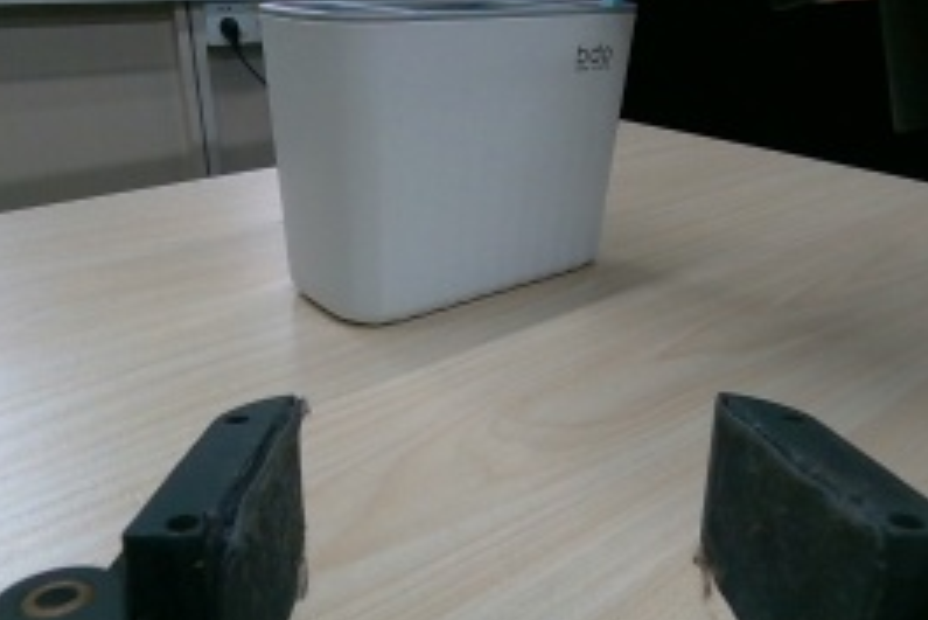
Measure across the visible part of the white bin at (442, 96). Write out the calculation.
Actual span ≈ 14.1 cm
Opposite edges: (279, 163), (612, 152)
Span in the image = √((612 - 279)² + (163 - 152)²) = 333 px
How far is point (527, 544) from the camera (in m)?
0.193
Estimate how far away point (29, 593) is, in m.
0.068
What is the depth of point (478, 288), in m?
0.319
